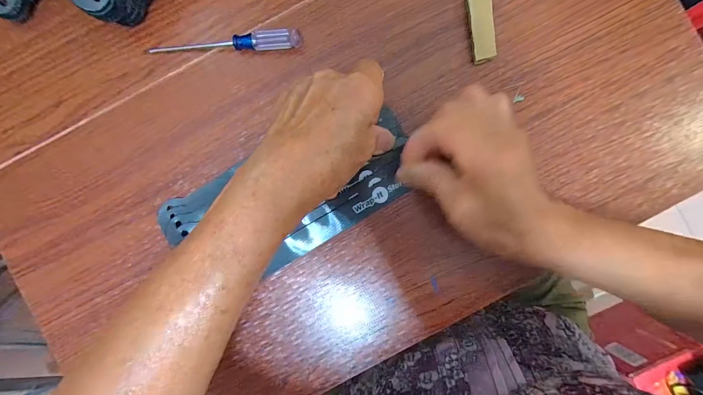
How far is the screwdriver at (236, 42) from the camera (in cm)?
23.6
